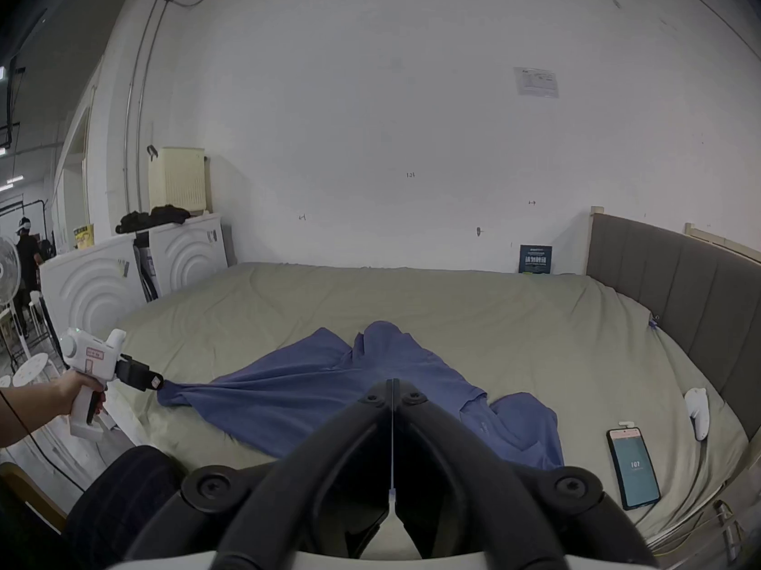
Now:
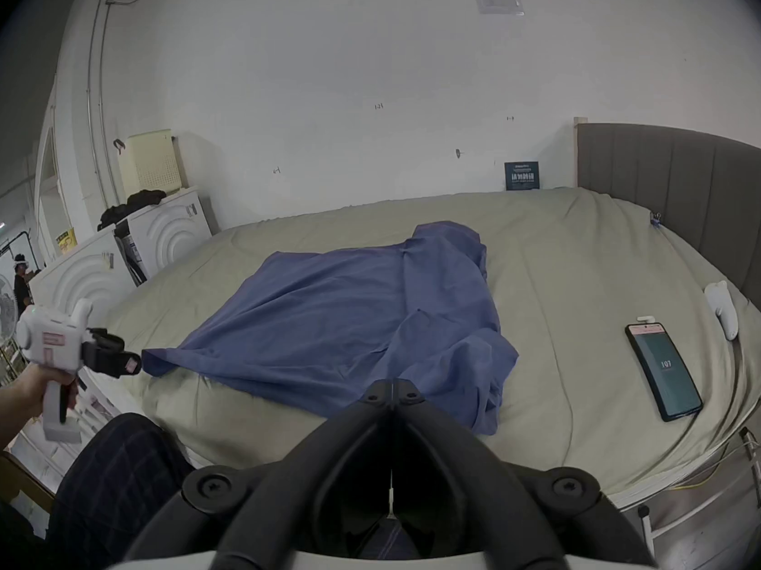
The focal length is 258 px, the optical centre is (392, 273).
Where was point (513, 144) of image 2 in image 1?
[531, 228]
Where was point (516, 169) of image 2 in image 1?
[530, 252]
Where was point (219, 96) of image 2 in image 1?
[258, 129]
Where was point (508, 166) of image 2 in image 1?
[523, 248]
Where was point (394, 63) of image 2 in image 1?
[431, 135]
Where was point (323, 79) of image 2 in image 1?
[361, 138]
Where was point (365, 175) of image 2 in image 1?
[387, 238]
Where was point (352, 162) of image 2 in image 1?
[376, 224]
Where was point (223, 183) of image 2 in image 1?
[247, 216]
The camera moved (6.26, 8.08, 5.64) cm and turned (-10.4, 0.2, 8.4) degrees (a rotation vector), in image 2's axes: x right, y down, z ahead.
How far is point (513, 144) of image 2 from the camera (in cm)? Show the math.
In image 1: (531, 228)
Lens distortion: too large to triangulate
Estimated depth ~ 104.6 cm
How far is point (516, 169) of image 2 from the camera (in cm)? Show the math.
In image 1: (530, 252)
Lens distortion: too large to triangulate
Estimated depth ~ 110.1 cm
